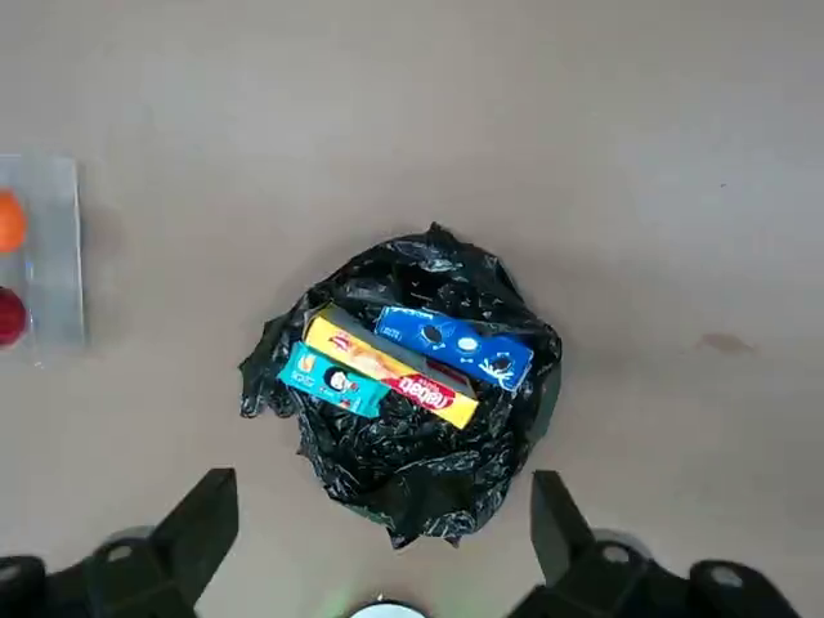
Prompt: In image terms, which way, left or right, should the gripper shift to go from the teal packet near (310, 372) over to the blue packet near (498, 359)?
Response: right

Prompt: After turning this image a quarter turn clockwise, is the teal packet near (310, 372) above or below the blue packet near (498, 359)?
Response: above

